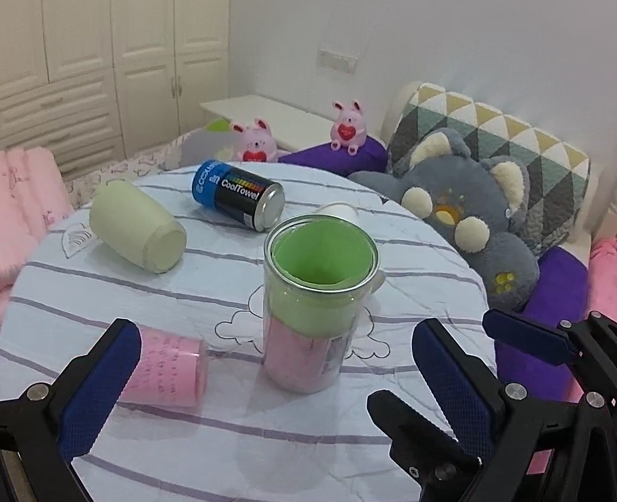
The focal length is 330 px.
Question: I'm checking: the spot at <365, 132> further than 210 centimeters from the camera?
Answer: no

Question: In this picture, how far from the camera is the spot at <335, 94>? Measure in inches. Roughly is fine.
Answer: roughly 57 inches

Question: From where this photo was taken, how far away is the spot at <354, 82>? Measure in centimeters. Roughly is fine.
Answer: roughly 134 centimeters

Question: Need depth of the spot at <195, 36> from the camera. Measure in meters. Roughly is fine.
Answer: roughly 1.64 meters

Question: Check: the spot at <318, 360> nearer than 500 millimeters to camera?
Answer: yes

